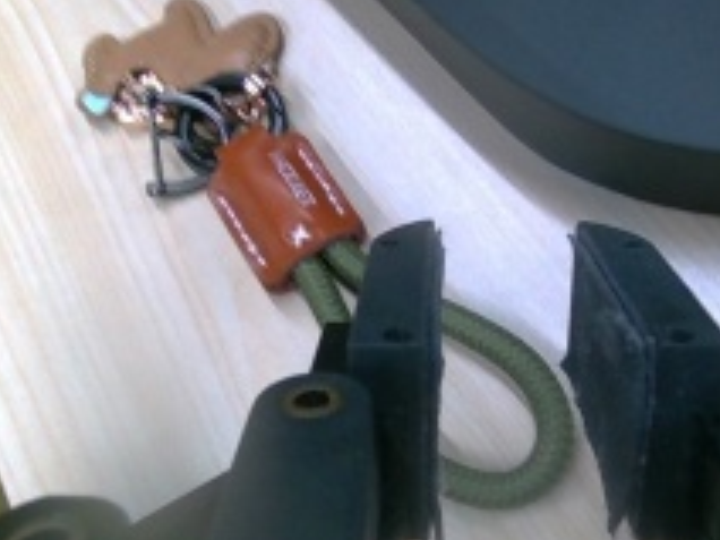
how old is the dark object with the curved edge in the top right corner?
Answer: can't tell from the photo
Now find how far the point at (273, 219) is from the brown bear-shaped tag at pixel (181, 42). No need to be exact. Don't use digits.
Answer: six centimetres
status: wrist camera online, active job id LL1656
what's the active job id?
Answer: the active job id is LL1656.
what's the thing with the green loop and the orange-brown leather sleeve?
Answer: a cord keychain
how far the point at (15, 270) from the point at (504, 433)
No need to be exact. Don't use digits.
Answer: thirteen centimetres
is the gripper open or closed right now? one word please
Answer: open
